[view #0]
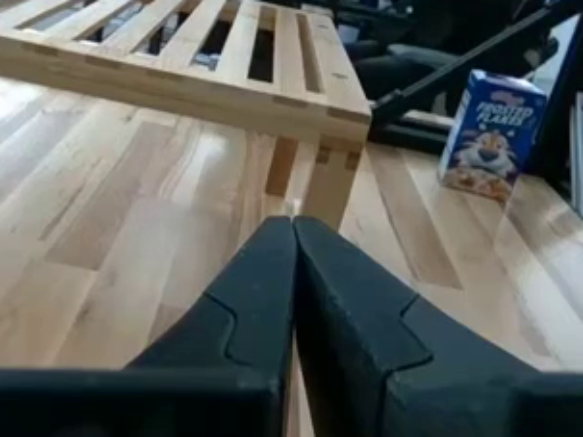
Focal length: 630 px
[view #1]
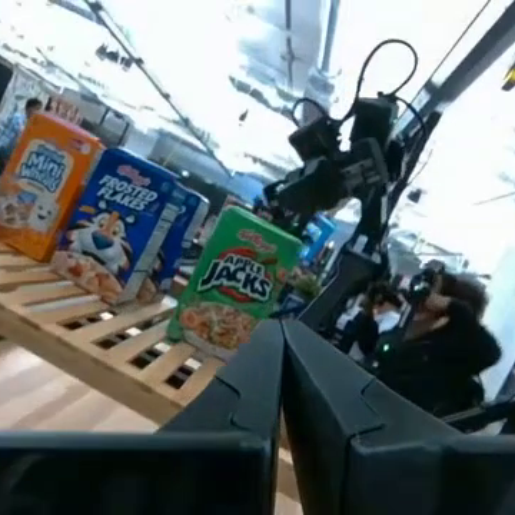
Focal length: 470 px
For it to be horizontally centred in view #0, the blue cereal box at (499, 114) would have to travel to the left.
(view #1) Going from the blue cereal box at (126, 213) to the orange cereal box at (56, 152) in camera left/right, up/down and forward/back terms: 0.065 m to the left, 0.056 m up and 0.005 m forward.
